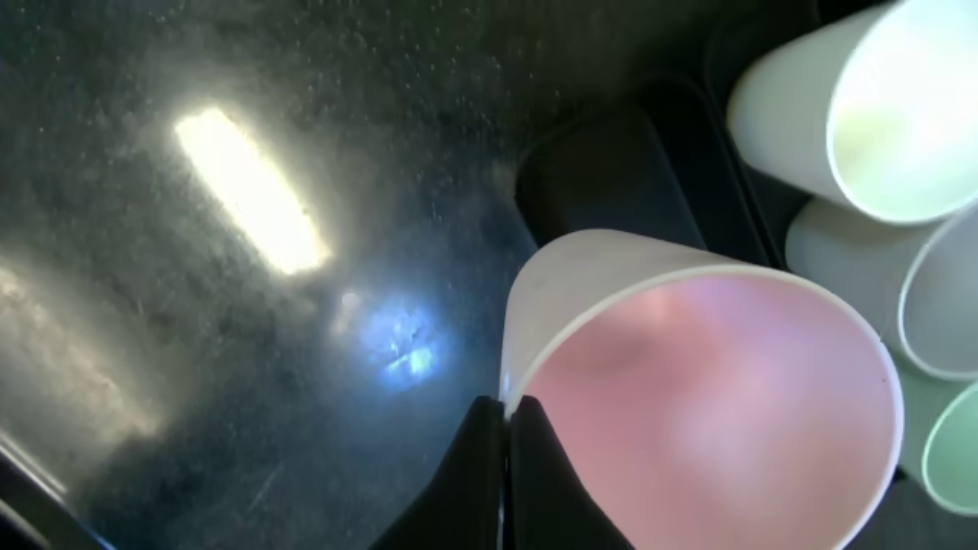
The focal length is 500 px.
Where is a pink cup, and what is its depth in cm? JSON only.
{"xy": [708, 373], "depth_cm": 12.6}
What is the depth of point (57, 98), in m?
0.211
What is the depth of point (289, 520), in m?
0.282
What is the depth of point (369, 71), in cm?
22.4
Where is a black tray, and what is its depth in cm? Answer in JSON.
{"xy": [633, 173], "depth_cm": 23.7}
